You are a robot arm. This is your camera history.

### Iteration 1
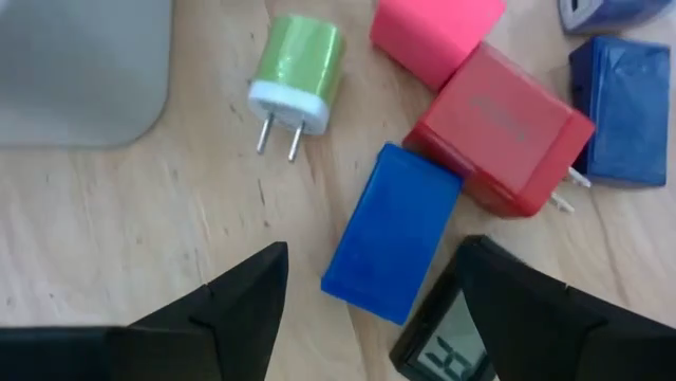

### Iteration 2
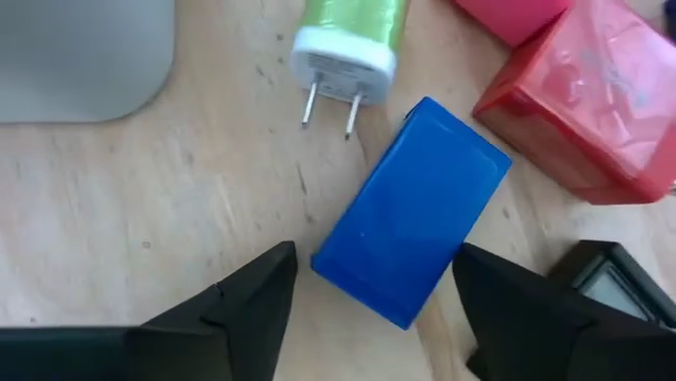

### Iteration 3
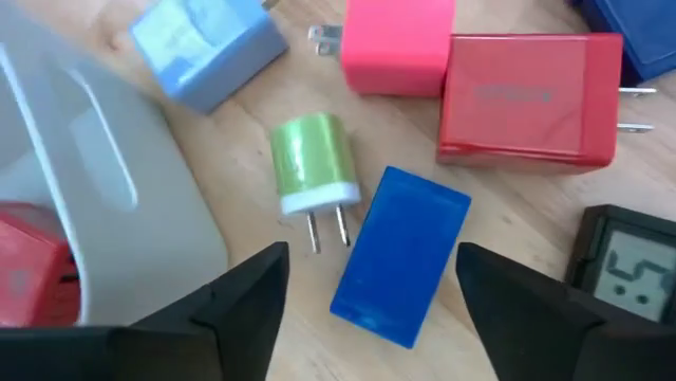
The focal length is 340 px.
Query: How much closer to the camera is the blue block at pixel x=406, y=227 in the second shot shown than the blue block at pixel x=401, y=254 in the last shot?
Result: 2.7 cm
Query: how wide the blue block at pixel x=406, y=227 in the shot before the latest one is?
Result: Approx. 3.2 cm
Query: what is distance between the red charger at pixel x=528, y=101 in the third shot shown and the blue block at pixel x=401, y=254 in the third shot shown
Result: Approx. 6.6 cm
